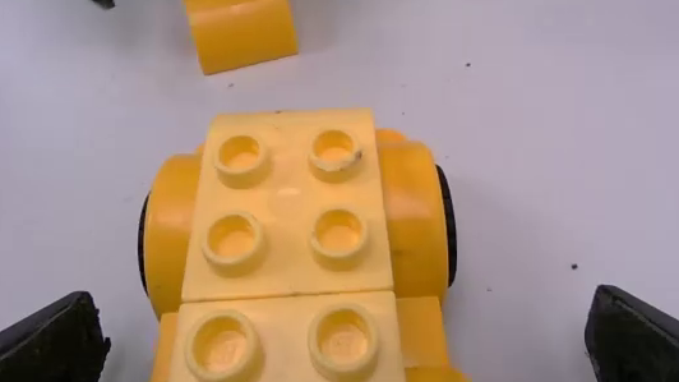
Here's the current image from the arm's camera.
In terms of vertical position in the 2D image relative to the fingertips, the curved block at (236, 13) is further up.
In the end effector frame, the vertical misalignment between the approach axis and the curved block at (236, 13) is 38 millimeters up.
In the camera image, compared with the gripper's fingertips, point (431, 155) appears higher.
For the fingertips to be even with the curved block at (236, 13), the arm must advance 87 millimeters.
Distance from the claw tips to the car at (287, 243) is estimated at 23 millimeters.
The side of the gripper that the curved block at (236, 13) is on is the left.
